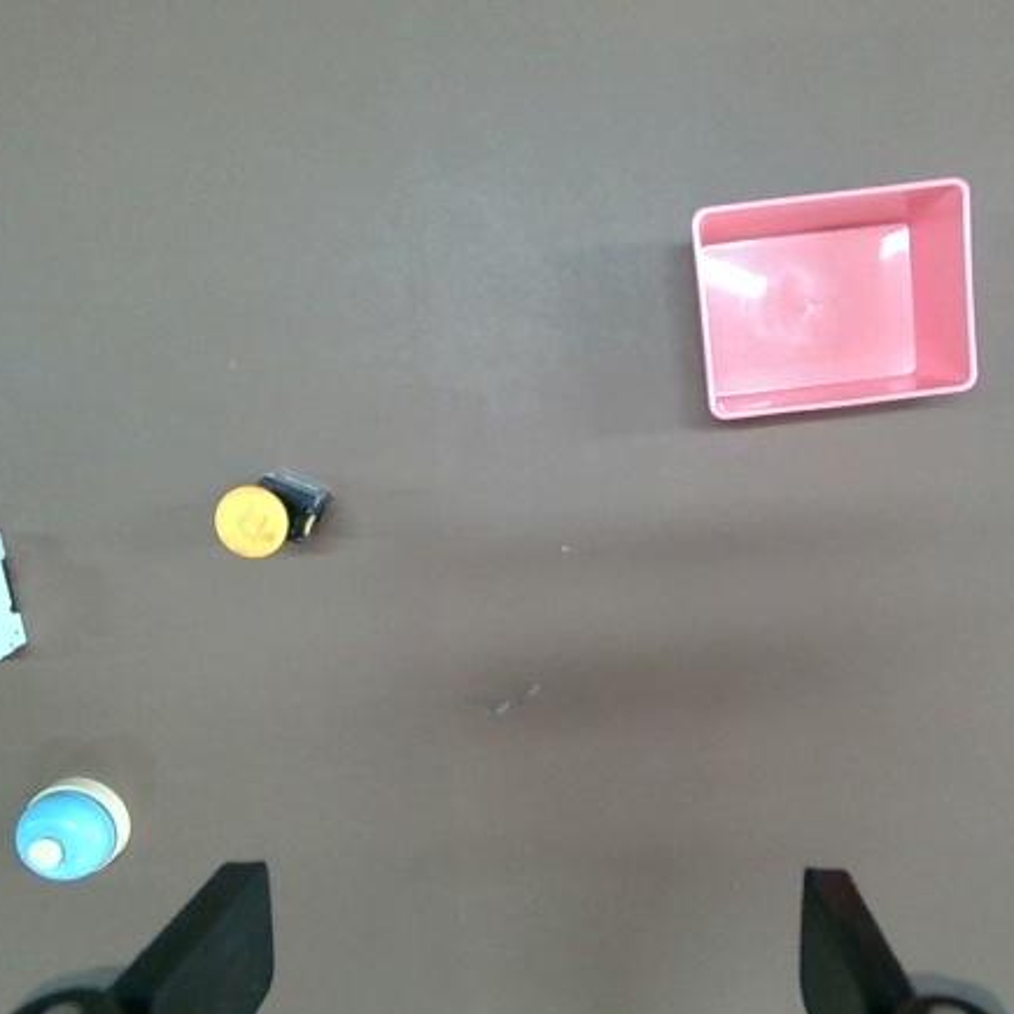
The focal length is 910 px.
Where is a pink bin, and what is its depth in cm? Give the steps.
Pixel: (835, 292)
Endpoints: (703, 315), (970, 284)
Size in pixels = sqrt((970 - 703)^2 + (315 - 284)^2) = 269 px
Physical size: about 14.9 cm
Depth = focal length * physical size / size in pixels = 910 * 14.9 / 269 = 50.4 cm
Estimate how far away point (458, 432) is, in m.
0.554
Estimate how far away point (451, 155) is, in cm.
52.2
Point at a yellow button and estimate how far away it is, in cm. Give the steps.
Pixel: (250, 513)
Endpoints: (215, 522), (287, 522)
Size in pixels = 287 - 215 = 72 px
Physical size: about 3.8 cm
Depth = focal length * physical size / size in pixels = 910 * 3.8 / 72 = 48.0 cm
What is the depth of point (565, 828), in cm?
60.6
